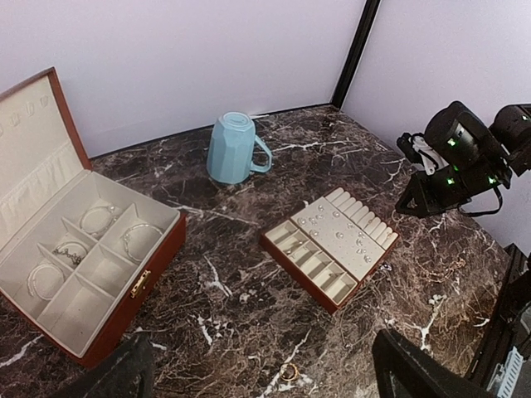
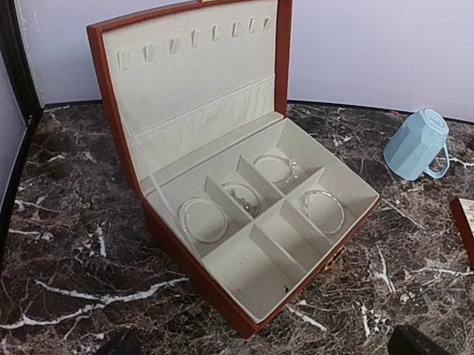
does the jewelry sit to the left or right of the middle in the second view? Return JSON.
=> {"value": "right"}
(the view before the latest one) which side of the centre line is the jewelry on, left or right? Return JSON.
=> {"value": "left"}
